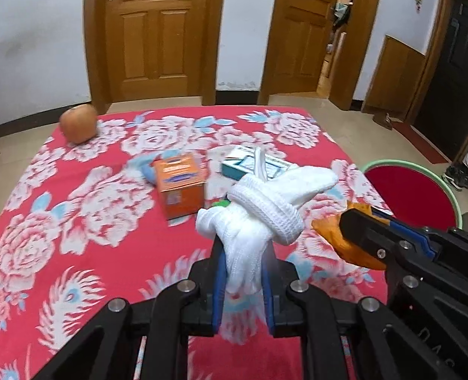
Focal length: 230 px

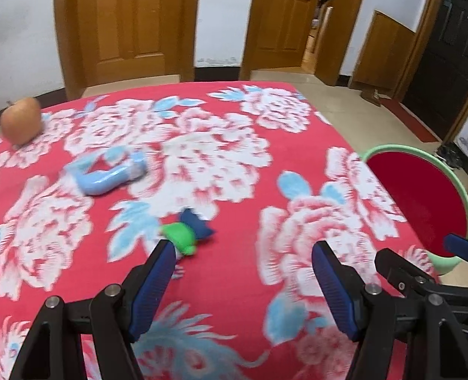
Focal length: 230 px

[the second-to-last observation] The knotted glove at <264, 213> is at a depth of 0.102 m.
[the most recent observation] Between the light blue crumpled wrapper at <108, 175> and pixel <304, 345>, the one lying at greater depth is the light blue crumpled wrapper at <108, 175>.
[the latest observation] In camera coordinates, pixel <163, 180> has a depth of 0.205 m.
